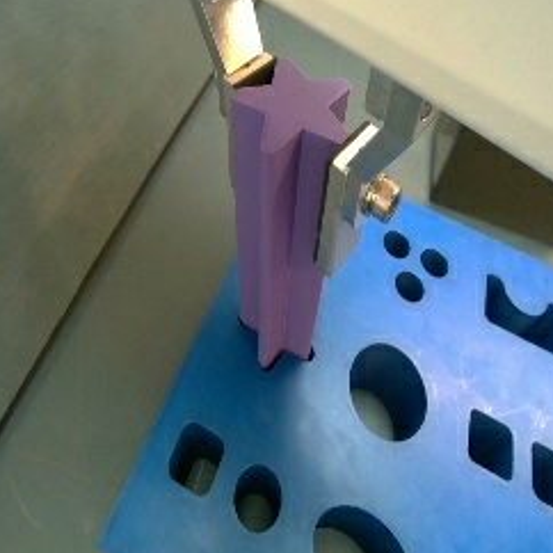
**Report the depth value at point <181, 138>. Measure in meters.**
0.356 m.

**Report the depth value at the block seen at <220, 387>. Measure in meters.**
0.190 m.

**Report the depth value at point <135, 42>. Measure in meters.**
0.317 m.

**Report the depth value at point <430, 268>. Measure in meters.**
0.251 m.

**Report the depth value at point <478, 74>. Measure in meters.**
0.066 m.

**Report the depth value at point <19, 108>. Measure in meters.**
0.236 m.

